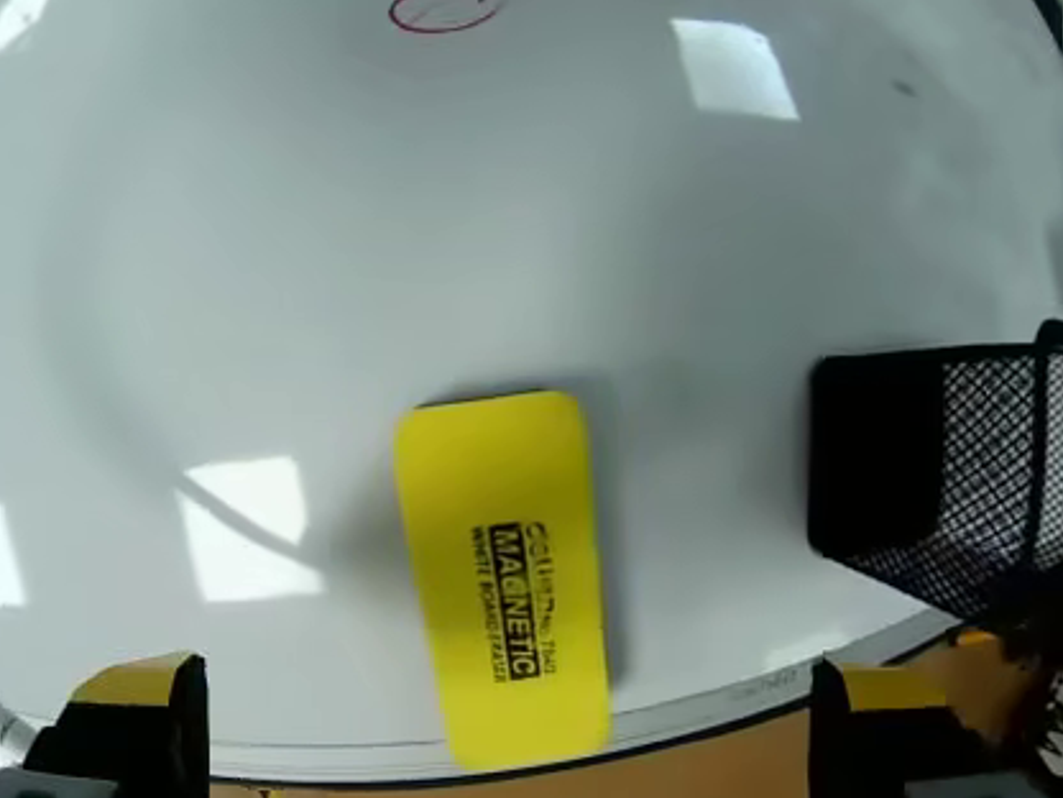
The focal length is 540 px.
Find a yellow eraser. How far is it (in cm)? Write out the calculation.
Location: (491, 474)
Edges: (420, 592), (595, 570)
Size in pixels = √((595 - 420)² + (592 - 570)²) = 176 px
True size ≈ 4.7 cm
Distance from the camera = focal length · true size / size in pixels = 540 · 4.7 / 176 = 14.4 cm
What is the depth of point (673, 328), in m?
0.162
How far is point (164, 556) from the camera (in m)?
0.154
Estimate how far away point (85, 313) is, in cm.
14.6
